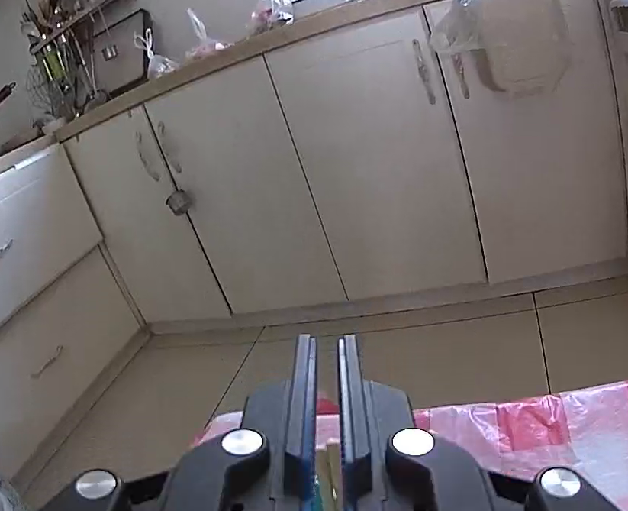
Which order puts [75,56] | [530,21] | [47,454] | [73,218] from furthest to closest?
[75,56] > [73,218] > [47,454] > [530,21]

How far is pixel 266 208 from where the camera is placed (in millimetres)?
1177

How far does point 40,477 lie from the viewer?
1.035 m

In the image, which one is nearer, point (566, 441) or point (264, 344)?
point (566, 441)

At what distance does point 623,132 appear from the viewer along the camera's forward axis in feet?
2.685

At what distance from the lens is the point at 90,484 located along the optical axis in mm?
67

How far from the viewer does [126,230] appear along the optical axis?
4.396 ft

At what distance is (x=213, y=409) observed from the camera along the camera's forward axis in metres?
1.144

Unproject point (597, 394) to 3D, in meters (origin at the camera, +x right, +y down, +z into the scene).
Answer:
(0.221, 0.112, 0.309)

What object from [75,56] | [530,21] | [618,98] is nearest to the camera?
[530,21]

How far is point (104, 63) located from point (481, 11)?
54.43 inches

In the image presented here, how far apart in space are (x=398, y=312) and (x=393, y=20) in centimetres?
73.7

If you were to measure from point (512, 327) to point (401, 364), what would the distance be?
0.281 metres

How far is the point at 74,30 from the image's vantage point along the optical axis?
59.25 inches

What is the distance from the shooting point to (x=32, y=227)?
1118 mm

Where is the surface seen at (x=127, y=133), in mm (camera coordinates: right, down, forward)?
(-507, -327, 1174)

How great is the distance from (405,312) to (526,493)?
46.54 inches

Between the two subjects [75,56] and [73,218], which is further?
[75,56]

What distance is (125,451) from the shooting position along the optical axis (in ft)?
3.540

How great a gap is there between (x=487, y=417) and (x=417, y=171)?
0.754 metres

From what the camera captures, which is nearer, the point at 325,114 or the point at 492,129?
the point at 492,129

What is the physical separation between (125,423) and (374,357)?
71.2cm

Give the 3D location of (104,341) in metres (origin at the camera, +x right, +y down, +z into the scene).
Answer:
(-0.662, 0.276, 1.362)
